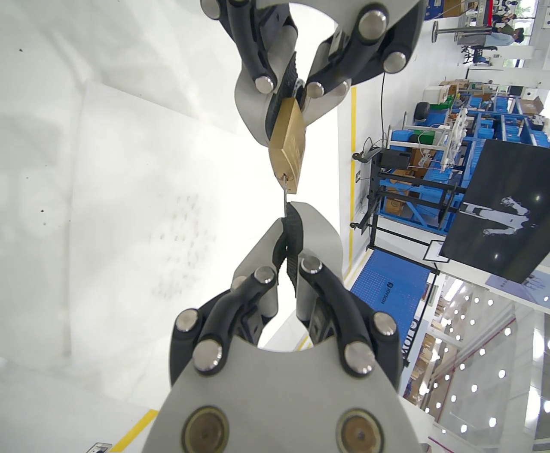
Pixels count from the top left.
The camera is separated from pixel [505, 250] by 186.3cm.
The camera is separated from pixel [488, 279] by 376.4cm.
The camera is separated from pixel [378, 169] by 231.5cm.
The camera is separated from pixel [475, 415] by 430.1cm.
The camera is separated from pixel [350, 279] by 331.4cm.
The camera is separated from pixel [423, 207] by 260.5cm.
